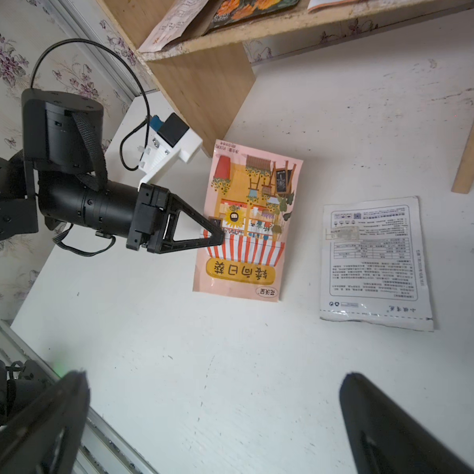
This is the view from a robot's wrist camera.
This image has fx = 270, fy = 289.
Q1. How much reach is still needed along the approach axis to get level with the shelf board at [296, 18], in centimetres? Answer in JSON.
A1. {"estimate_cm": 22.2}

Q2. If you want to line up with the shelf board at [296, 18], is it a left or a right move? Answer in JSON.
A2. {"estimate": "right"}

